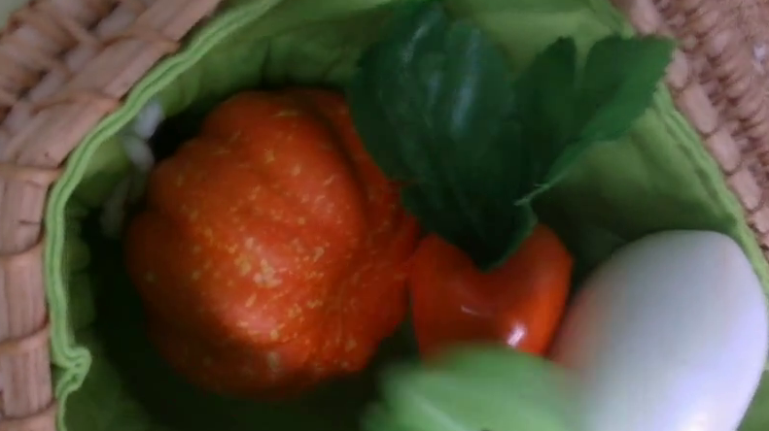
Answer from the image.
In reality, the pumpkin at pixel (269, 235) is 2.7 inches wide.
